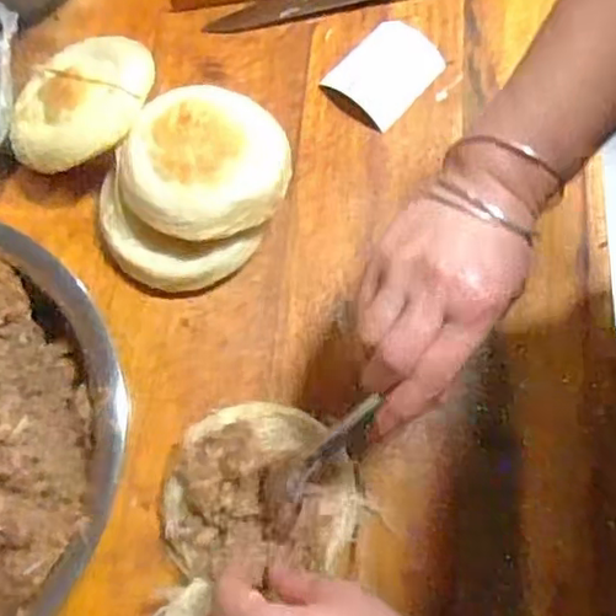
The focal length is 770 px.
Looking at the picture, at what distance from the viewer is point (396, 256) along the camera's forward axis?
1.325 ft

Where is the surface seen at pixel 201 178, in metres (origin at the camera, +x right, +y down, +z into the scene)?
(-0.070, -0.084, 0.498)

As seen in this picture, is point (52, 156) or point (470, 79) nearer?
point (52, 156)

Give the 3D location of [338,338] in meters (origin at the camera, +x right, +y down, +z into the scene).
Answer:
(0.022, 0.021, 0.543)

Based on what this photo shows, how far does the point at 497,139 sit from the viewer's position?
40.1cm

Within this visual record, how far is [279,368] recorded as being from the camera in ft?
1.745

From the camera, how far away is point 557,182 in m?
0.401

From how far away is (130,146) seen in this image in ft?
1.673

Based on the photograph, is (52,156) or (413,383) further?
(52,156)

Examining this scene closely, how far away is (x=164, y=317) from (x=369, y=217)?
16.5 cm

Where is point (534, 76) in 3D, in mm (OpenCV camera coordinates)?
(118, -121, 396)

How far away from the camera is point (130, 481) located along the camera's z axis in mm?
511

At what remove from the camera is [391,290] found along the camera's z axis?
39.4 centimetres

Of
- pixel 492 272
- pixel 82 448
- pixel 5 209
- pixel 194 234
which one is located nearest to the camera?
pixel 492 272

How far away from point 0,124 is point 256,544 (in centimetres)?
32.8

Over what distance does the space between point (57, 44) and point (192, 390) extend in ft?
1.017

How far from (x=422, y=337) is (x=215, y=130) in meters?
0.216

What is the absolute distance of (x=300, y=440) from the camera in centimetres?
50.3

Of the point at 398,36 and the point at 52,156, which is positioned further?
the point at 398,36

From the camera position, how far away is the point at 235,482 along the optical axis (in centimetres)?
46.8

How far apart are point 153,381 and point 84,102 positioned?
0.195m

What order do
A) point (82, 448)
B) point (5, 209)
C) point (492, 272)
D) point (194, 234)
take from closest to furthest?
point (492, 272), point (82, 448), point (194, 234), point (5, 209)

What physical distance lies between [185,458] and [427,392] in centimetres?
17.9
